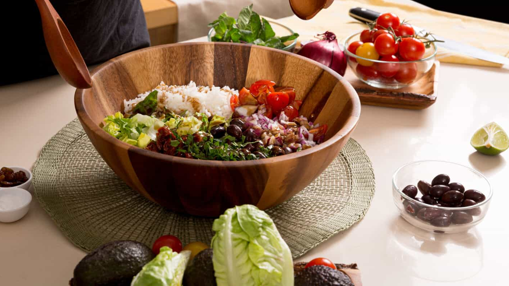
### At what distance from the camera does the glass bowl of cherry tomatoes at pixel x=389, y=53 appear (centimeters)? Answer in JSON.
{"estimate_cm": 121.9}

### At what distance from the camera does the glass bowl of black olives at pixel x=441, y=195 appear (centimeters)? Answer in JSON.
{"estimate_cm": 98.1}

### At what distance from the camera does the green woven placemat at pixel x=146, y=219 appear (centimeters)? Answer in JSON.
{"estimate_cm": 97.1}

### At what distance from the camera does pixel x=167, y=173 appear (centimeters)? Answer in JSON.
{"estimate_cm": 90.0}

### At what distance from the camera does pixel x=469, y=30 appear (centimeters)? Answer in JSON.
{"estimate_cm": 143.5}

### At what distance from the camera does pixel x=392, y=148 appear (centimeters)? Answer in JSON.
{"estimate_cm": 111.6}

